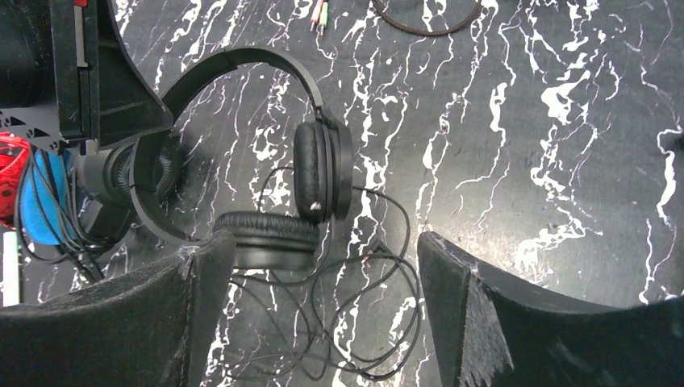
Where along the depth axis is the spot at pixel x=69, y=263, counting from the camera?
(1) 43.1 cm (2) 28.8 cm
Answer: (1) 43.1 cm
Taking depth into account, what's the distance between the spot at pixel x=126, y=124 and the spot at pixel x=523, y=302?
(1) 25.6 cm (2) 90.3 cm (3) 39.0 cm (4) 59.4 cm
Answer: (1) 25.6 cm
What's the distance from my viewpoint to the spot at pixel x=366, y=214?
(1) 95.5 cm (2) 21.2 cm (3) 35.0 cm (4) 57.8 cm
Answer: (3) 35.0 cm
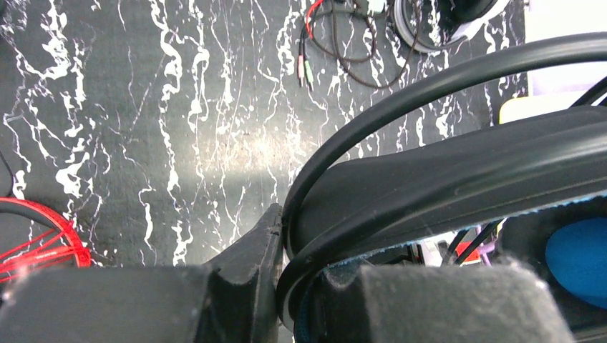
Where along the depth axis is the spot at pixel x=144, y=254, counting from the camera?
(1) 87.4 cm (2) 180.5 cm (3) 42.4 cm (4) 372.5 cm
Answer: (3) 42.4 cm
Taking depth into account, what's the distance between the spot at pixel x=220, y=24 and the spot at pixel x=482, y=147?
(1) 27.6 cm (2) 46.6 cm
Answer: (2) 46.6 cm
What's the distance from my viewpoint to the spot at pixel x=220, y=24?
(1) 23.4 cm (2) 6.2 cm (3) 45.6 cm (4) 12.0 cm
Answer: (3) 45.6 cm
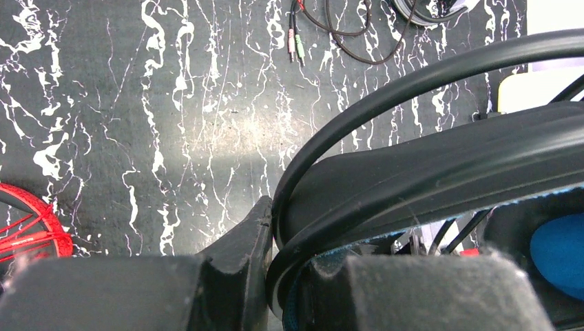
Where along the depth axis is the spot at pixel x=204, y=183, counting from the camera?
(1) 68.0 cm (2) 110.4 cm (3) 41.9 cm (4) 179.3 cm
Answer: (3) 41.9 cm
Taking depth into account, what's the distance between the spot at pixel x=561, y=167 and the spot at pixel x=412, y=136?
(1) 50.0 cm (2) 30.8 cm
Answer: (1) 50.0 cm
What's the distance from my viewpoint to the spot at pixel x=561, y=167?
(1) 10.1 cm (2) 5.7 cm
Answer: (2) 5.7 cm
